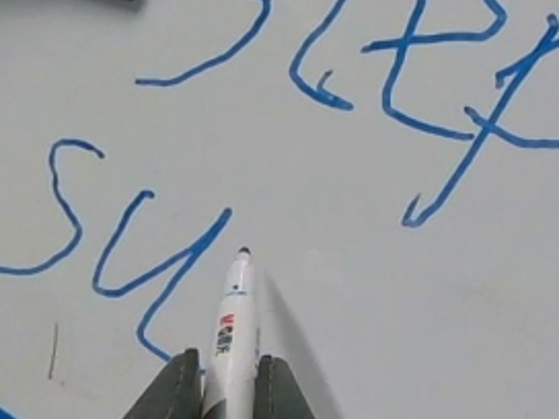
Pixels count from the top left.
Q: What's farther from the viewpoint: the white marker near (235, 356) or pixel (216, 268)?
A: pixel (216, 268)
Q: How far off is pixel (192, 74) from whoever took this picture?
A: 23.3 centimetres
Q: am i right that pixel (40, 366) is further from camera than pixel (375, 374)
A: yes
Q: The white marker near (235, 356) and pixel (375, 374): distance?
A: 7.4 centimetres
Q: Tell me the distance from the viewpoint to pixel (465, 389).
A: 20.4 centimetres
Q: How far does the camera sit from pixel (399, 214)?
A: 21.2 centimetres
Q: Estimate the distance between the camera and pixel (325, 202).
A: 21.9 centimetres
Q: Quick check: how far is pixel (325, 202) from pixel (216, 268)?
A: 3.7 centimetres
